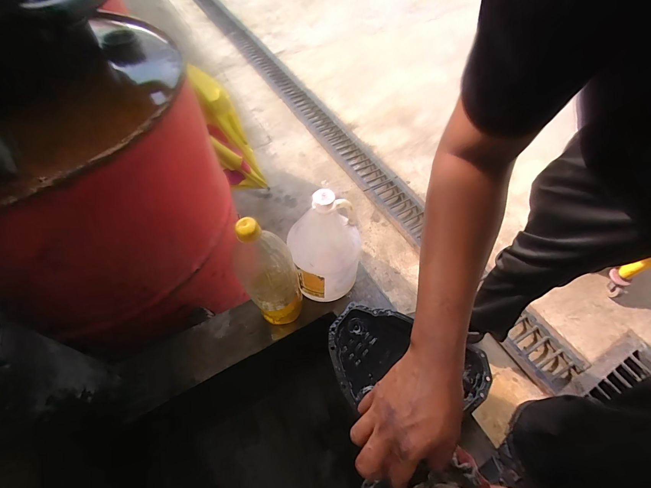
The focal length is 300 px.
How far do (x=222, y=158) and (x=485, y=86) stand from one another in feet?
3.324

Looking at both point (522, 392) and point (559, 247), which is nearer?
point (559, 247)

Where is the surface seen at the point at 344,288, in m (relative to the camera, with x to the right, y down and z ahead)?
(0.042, 0.097, 0.647)

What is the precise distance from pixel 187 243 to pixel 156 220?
0.288 ft

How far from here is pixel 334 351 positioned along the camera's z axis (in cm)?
58.2

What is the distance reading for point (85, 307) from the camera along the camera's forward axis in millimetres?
502

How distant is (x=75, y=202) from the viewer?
385mm

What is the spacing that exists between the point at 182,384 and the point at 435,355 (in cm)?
51.0

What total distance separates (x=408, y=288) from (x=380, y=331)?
26.19 inches

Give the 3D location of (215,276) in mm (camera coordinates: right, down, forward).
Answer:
(-255, 76, 693)

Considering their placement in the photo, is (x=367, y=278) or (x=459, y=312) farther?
(x=367, y=278)

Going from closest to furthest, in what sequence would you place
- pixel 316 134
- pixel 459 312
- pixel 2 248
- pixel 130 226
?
pixel 459 312, pixel 2 248, pixel 130 226, pixel 316 134

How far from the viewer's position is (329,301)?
0.671 meters

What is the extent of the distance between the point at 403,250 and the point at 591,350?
783 millimetres

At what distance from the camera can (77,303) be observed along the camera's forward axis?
19.28 inches

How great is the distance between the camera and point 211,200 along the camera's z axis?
0.647m

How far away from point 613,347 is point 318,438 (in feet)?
3.775

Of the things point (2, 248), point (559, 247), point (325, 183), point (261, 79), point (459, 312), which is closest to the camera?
point (459, 312)

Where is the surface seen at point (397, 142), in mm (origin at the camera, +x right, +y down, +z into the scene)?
(428, -607, 1790)

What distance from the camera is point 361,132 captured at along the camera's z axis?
1875 millimetres

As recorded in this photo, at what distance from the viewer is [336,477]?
37.73 inches

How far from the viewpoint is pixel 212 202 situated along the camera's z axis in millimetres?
650

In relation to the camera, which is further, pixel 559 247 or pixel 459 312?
pixel 559 247
